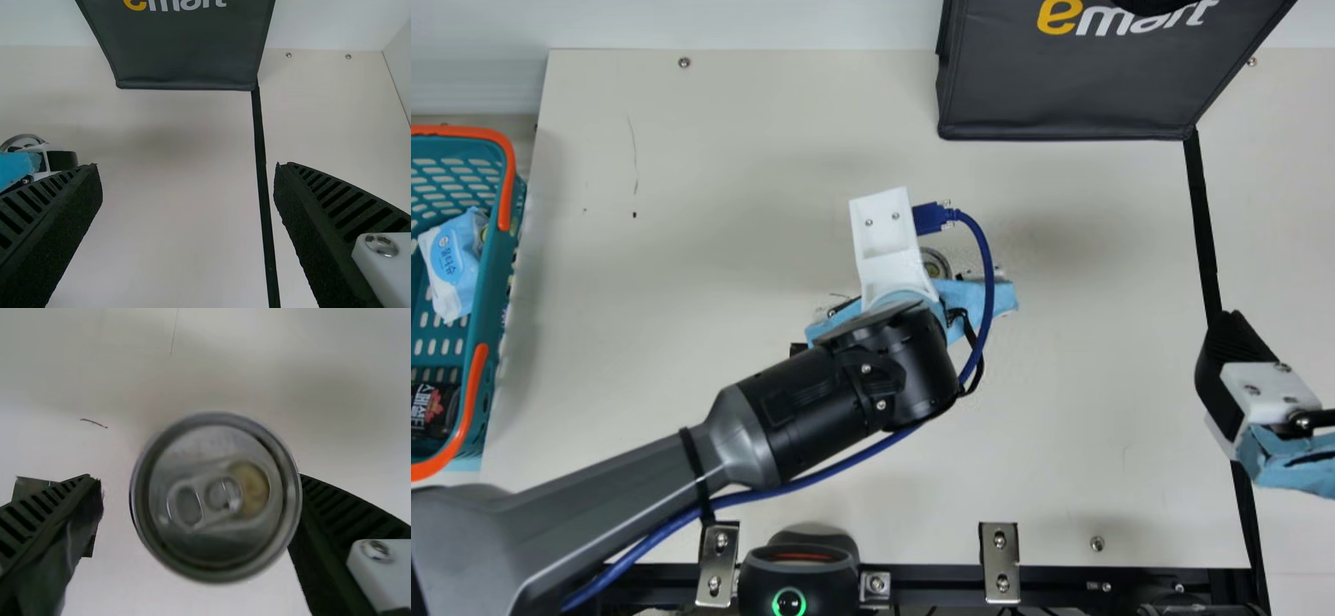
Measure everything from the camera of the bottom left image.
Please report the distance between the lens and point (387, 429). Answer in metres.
0.270 metres, roughly.
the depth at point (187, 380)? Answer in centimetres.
About 23.1 centimetres from the camera.
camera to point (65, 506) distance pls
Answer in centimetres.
It's 9.1 centimetres away.
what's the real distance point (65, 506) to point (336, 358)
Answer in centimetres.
Straight line: 27.9 centimetres.
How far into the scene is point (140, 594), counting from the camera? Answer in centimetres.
The depth is 22.4 centimetres.
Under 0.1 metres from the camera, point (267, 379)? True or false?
False.
